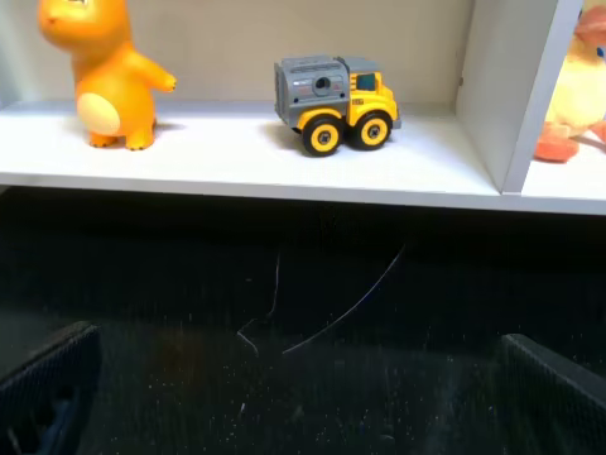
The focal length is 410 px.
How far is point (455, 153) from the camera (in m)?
0.331
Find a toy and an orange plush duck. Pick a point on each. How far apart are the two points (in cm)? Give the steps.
Toy: pixel (332, 94), depth ≈ 31.3 cm
Orange plush duck: pixel (580, 103), depth ≈ 31.2 cm
Difference in the image plane ≈ 19.1 cm
Depth difference = 31.3 − 31.2 = 0.1 cm
Distance = √(difference in the image plane² + depth difference²) = √(19.1² + 0.1²) = 19.1 cm
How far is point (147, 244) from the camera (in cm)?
40.2
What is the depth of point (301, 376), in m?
0.268
